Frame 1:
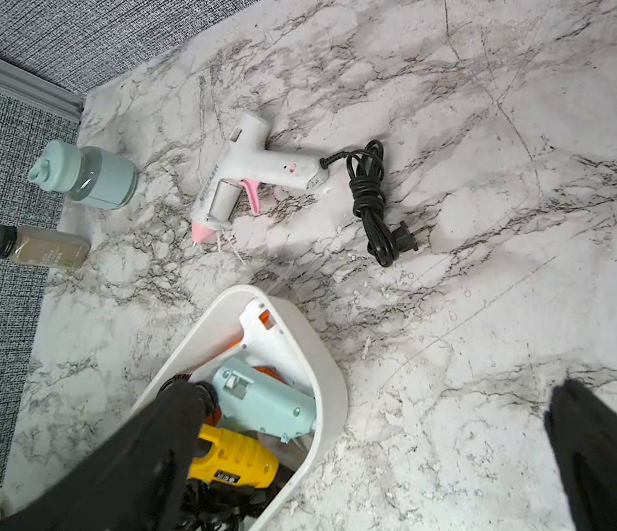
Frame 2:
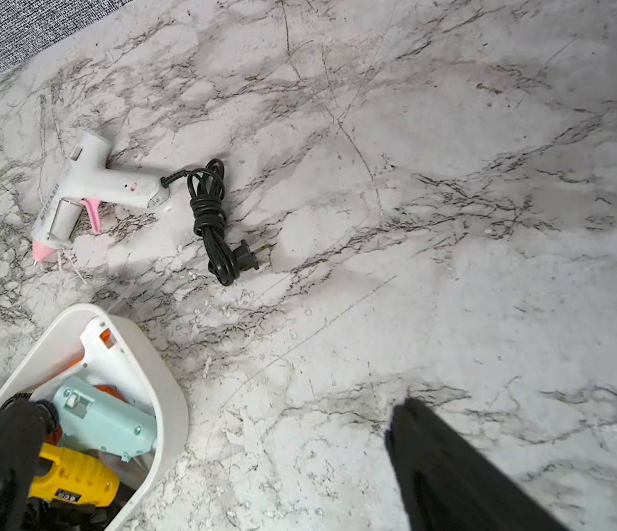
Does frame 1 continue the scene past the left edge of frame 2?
yes
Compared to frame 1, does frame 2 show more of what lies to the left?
no
